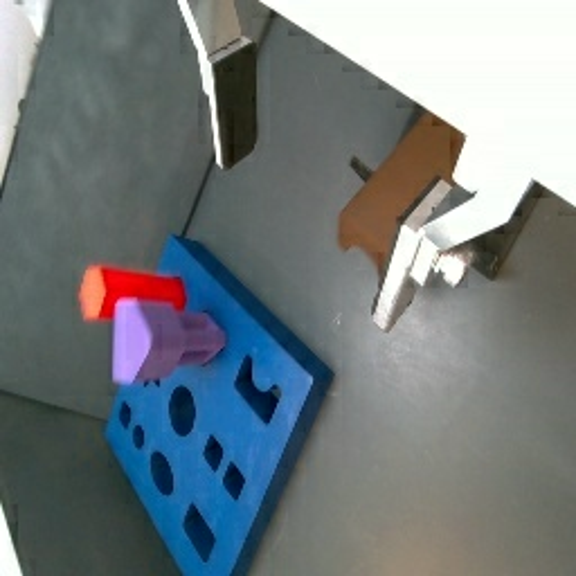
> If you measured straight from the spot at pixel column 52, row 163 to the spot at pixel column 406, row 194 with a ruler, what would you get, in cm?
41.2
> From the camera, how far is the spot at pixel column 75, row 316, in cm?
48.2
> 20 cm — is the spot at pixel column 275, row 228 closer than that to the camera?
no
